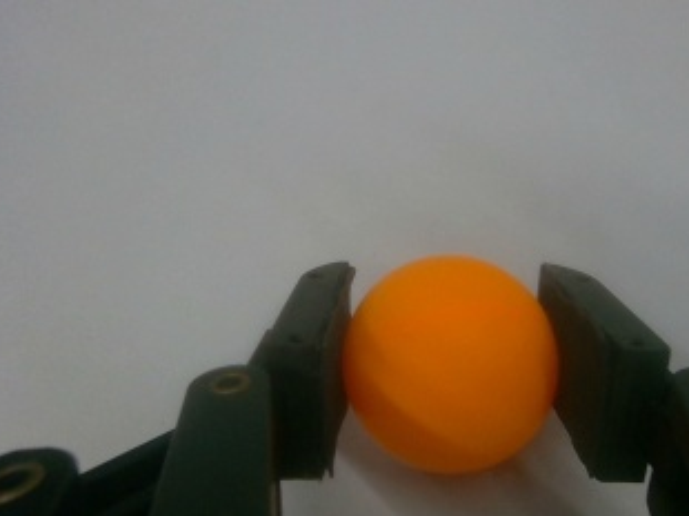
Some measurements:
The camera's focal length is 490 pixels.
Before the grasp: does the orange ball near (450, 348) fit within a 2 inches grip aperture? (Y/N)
Y
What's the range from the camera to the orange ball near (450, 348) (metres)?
Close to 0.073 metres.
